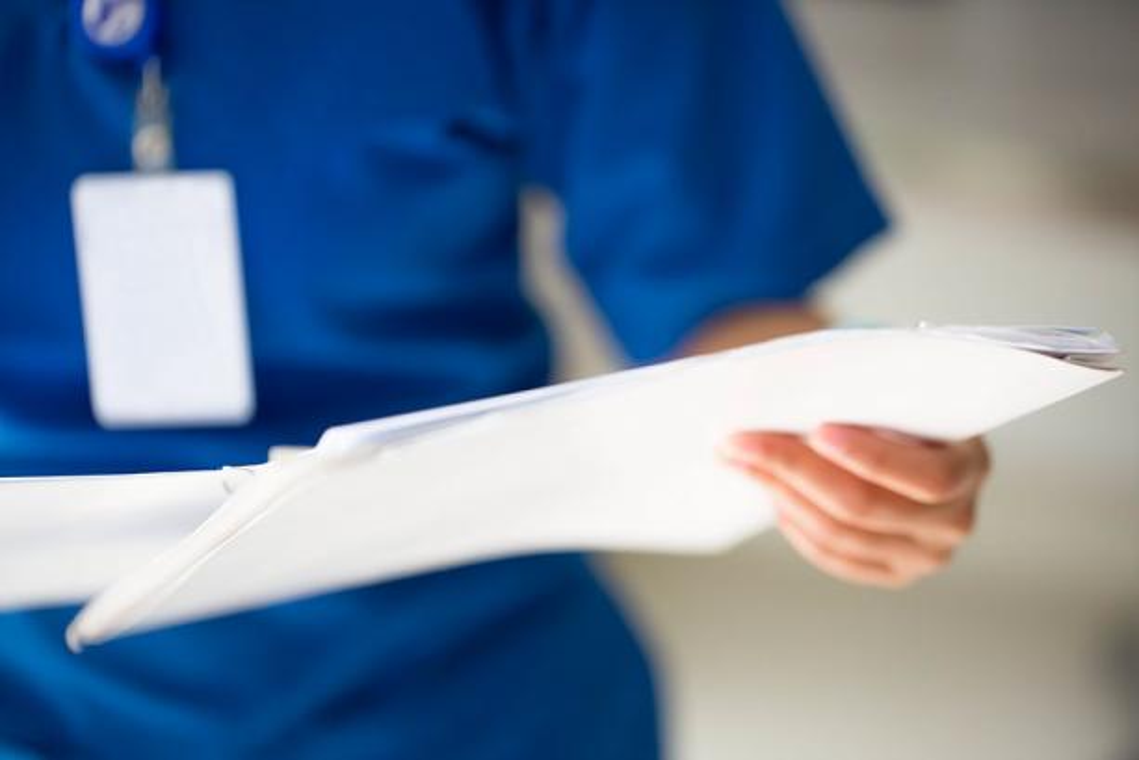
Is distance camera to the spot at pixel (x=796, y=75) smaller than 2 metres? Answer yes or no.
Yes.
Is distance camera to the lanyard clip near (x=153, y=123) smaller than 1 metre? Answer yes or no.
Yes.
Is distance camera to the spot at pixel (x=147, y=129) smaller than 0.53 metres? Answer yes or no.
No.
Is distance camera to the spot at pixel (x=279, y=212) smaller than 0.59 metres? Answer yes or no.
No.
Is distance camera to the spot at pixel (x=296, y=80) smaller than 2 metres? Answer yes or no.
Yes.
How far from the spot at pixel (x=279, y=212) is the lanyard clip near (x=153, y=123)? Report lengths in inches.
2.2 inches.
